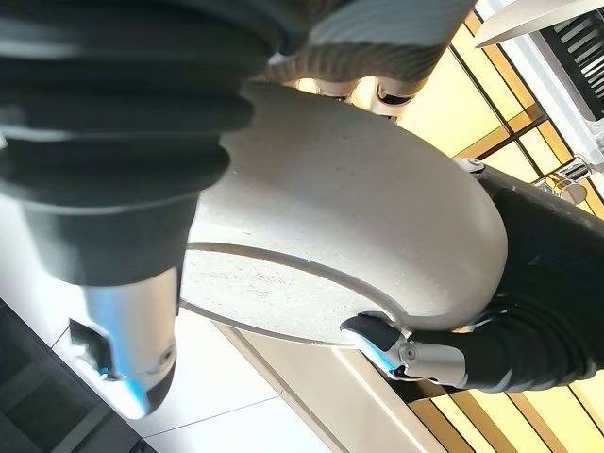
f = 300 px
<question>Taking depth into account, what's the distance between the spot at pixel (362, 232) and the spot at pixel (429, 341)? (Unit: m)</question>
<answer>0.084 metres</answer>
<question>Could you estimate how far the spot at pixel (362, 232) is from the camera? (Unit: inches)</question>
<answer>4.0 inches</answer>
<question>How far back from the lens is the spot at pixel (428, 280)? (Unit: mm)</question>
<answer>120 millimetres</answer>
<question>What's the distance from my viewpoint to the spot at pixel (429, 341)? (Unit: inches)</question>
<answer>5.9 inches</answer>
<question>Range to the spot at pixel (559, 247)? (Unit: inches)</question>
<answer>5.9 inches</answer>
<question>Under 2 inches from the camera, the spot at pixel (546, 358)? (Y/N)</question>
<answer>N</answer>
